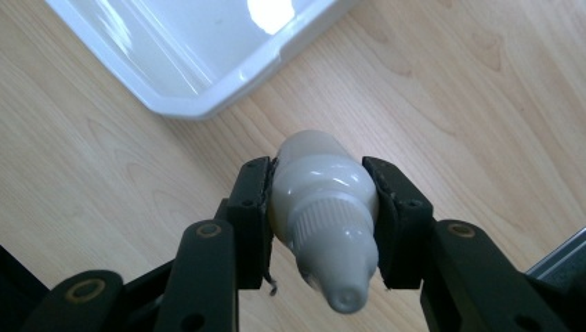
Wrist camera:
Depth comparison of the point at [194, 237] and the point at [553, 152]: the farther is the point at [553, 152].
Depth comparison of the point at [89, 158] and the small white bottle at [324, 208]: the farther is the point at [89, 158].
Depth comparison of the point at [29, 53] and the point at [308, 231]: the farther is the point at [29, 53].
